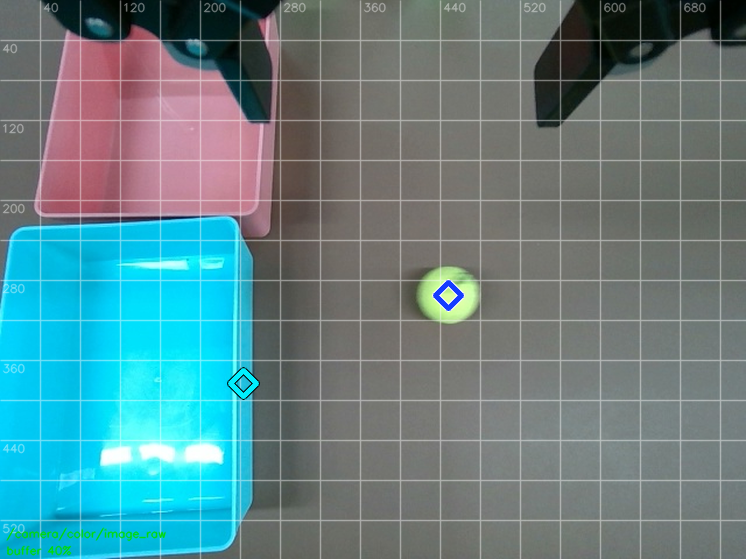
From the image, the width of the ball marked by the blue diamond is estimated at 7.4 centimeters.
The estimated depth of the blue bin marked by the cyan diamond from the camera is 46.8 centimeters.
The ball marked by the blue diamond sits 49.8 centimeters from the camera.
